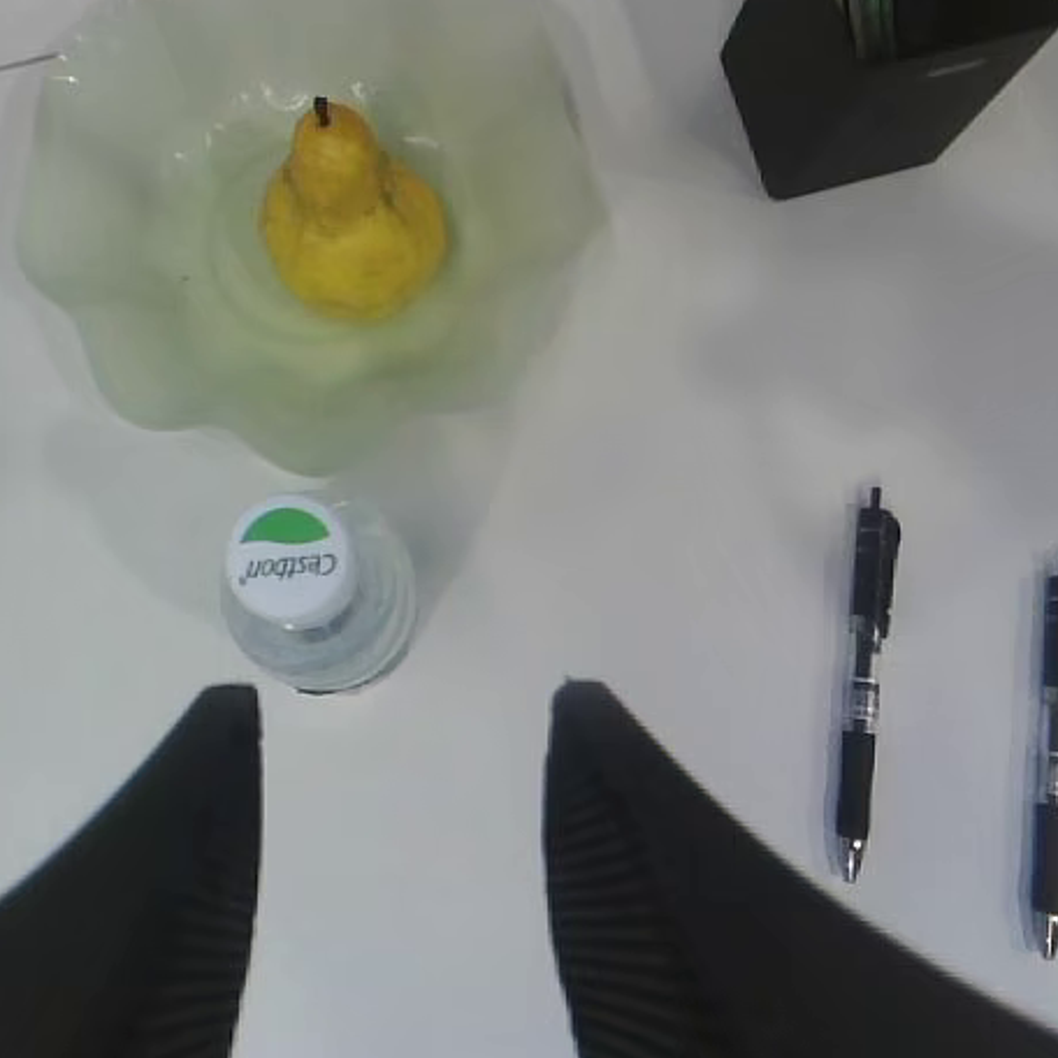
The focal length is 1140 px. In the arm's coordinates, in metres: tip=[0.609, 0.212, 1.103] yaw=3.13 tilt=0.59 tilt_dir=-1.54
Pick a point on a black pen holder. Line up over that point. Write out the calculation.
Black pen holder: at (834, 119)
Spot straight below the gripper: (407, 738)
Offset right in the image ≈ 0.152 m
Offset up in the image ≈ 0.220 m
Image right, in the arm's axes = (cos(yaw), sin(yaw)) = (cos(3.13), sin(3.13)) = (-1.000, 0.012)
Image up, in the arm's axes = (-sin(yaw), cos(yaw)) = (-0.012, -1.000)
Move = offset right · image right + offset up · image up = 0.152 · (-1.000, 0.012) + 0.220 · (-0.012, -1.000) = (-0.155, -0.218) m
Target = tip + move = (0.609, 0.212) + (-0.155, -0.218) = (0.454, -0.006) m
Length of the move = √((-0.155)² + (-0.218)²) = 0.267 m
Lined up already (within 0.02 m)? 0.267 ≥ 0.02, so no
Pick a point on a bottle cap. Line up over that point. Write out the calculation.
Bottle cap: at (288, 562)
Spot straight below the gripper: (407, 738)
Offset right in the image ≈ -0.028 m
Offset up in the image ≈ 0.043 m
Image right, in the arm's axes = (cos(yaw), sin(yaw)) = (cos(3.13), sin(3.13)) = (-1.000, 0.012)
Image up, in the arm's axes = (-sin(yaw), cos(yaw)) = (-0.012, -1.000)
Move = offset right · image right + offset up · image up = -0.028 · (-1.000, 0.012) + 0.043 · (-0.012, -1.000) = (0.027, -0.043) m
Target = tip + move = (0.609, 0.212) + (0.027, -0.043) = (0.636, 0.169) m
Length of the move = √(0.027² + (-0.043)²) = 0.051 m
Lined up already (within 0.02 m)? 0.051 ≥ 0.02, so no
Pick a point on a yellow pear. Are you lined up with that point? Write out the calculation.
Yellow pear: at (349, 219)
Spot straight below the gripper: (407, 738)
Offset right in the image ≈ -0.022 m
Offset up in the image ≈ 0.183 m
Image right, in the arm's axes = (cos(yaw), sin(yaw)) = (cos(3.13), sin(3.13)) = (-1.000, 0.012)
Image up, in the arm's axes = (-sin(yaw), cos(yaw)) = (-0.012, -1.000)
Move = offset right · image right + offset up · image up = -0.022 · (-1.000, 0.012) + 0.183 · (-0.012, -1.000) = (0.020, -0.183) m
Target = tip + move = (0.609, 0.212) + (0.020, -0.183) = (0.629, 0.029) m
Length of the move = √(0.020² + (-0.183)²) = 0.184 m
Lined up (within 0.02 m)? 0.184 ≥ 0.02, so no
